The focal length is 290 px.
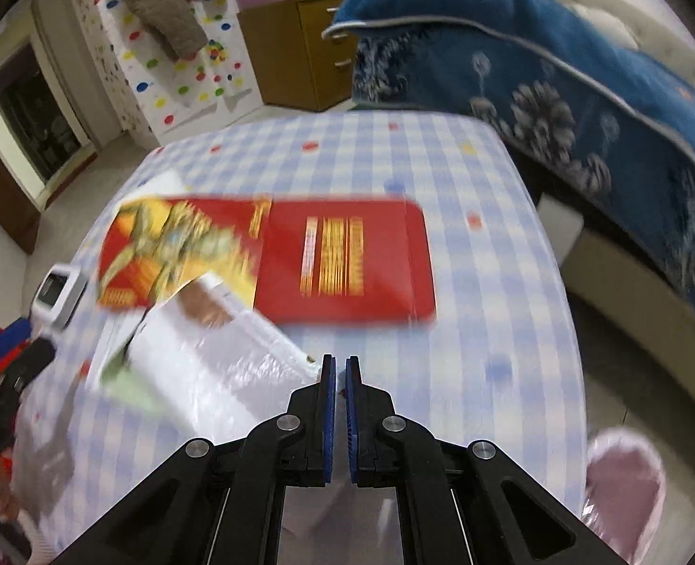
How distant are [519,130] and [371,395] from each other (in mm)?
400

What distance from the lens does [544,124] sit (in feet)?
0.894

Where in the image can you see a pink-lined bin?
[624,484]

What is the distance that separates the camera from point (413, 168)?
20.9 cm

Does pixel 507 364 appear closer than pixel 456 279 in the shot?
Yes

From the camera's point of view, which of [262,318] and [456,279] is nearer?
[262,318]

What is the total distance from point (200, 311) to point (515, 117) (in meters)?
0.417

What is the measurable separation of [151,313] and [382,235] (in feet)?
0.430

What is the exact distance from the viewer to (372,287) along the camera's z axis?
0.475 feet

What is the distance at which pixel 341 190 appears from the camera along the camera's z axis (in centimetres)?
20.0

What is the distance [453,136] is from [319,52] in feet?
3.756

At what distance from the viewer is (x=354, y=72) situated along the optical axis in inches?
16.60

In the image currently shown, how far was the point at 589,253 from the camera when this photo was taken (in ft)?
1.176

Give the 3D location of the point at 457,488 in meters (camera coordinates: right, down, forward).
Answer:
(0.031, 0.056, 0.061)

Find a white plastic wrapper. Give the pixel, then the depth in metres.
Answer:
(214,366), 0.114 metres

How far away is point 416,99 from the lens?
0.387 metres

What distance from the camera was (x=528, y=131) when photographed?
0.985 feet

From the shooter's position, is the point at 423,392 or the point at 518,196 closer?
the point at 423,392

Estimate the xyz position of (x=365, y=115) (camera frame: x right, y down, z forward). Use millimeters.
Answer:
(19, -176, 271)
